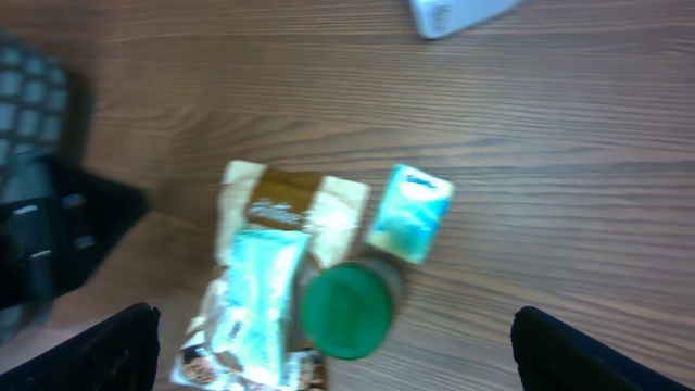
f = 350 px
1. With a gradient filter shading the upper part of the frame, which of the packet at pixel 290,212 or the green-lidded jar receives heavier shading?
The packet.
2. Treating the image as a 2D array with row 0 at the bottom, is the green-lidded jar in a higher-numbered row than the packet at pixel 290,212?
No.
